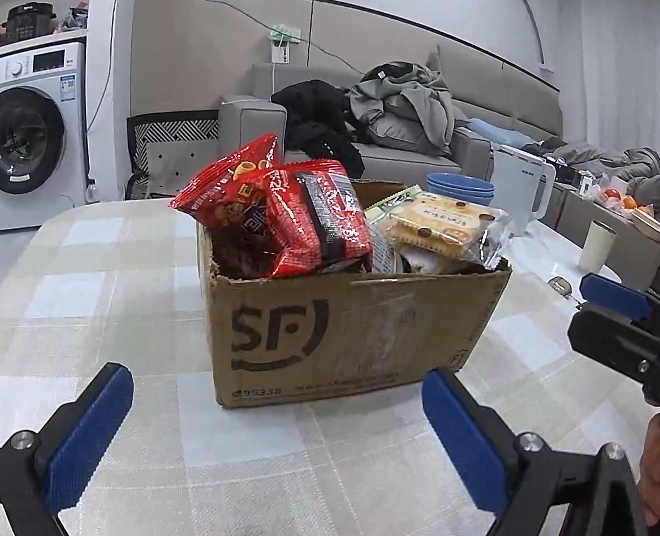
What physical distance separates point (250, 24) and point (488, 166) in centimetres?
211.6

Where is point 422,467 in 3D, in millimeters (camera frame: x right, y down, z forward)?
(81, 162, 248)

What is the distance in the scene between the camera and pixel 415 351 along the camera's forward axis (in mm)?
291

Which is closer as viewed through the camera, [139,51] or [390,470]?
[390,470]

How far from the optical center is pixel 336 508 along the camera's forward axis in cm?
20.9

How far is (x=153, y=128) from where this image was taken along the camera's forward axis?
2243 millimetres

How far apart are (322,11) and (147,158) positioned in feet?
6.063

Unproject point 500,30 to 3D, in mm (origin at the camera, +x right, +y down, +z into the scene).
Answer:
(2071, -2657, 2949)

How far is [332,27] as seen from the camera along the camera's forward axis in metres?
2.360

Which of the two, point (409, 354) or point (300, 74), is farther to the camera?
point (300, 74)

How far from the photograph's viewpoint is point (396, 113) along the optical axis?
2325mm

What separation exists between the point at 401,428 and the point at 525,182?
1108 millimetres

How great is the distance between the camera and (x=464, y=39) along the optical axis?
9.339ft

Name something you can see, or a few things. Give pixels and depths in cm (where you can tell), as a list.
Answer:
- red snack bag (231, 189): 23.0 cm
- clear-wrapped biscuit pack (445, 225)
- checked tablecloth (106, 319): 33.4 cm
- cardboard box (355, 336): 25.6 cm
- red-and-black packet (321, 223): 22.6 cm

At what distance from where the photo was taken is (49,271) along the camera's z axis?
38.4cm

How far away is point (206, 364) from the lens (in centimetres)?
31.2

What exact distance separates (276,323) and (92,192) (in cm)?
201.2

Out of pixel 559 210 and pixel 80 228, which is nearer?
pixel 80 228
